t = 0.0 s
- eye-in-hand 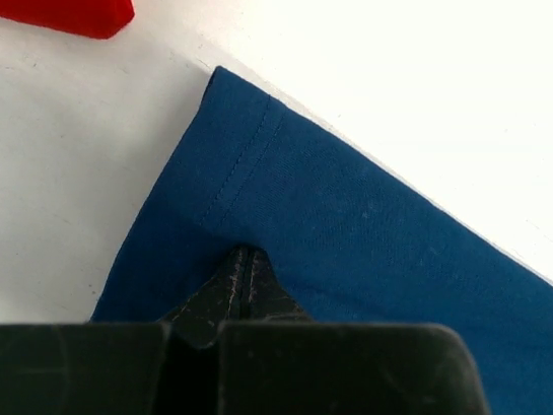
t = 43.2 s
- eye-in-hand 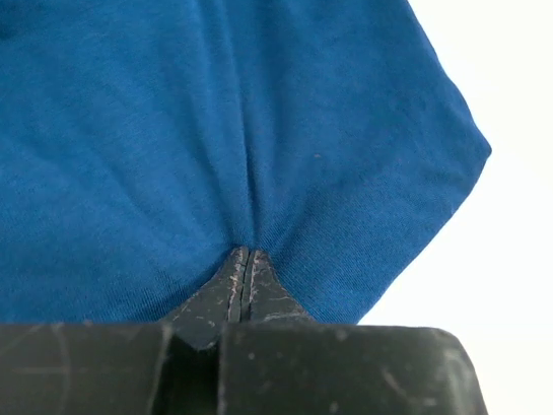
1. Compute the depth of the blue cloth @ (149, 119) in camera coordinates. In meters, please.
0.140 m
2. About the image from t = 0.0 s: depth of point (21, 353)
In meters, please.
0.032 m
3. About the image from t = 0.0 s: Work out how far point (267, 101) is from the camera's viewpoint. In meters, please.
0.144 m
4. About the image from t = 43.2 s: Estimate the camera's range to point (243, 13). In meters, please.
0.168 m
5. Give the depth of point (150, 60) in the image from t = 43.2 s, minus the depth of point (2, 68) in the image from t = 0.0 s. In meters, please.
0.025 m
